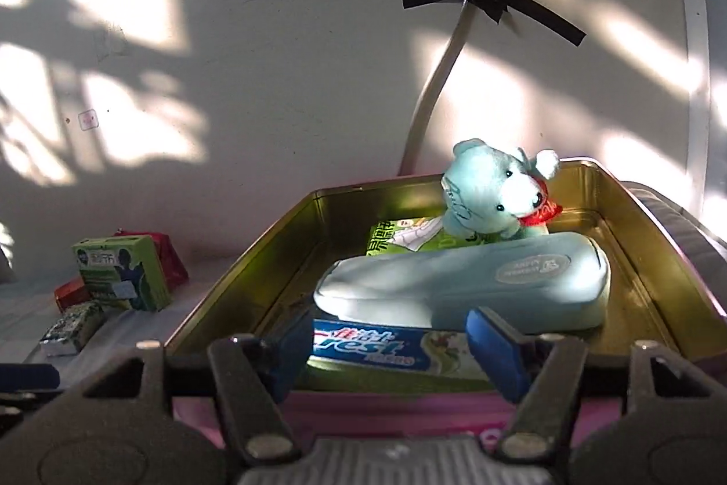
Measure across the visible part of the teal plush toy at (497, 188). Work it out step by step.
Physical size: about 9.2 cm
Opposite edges: (442, 188), (546, 189)
Size in pixels = sqrt((546 - 442)^2 + (189 - 188)^2) = 104 px
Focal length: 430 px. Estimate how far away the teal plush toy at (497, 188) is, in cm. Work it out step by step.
Distance from the camera = focal length * physical size / size in pixels = 430 * 9.2 / 104 = 38.0 cm
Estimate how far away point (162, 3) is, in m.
0.39
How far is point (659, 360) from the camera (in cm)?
7.8
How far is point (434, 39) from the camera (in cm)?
41.9
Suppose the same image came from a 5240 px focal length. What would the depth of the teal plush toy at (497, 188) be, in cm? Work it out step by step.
Distance from the camera = focal length * physical size / size in pixels = 5240 * 9.2 / 104 = 463.5 cm
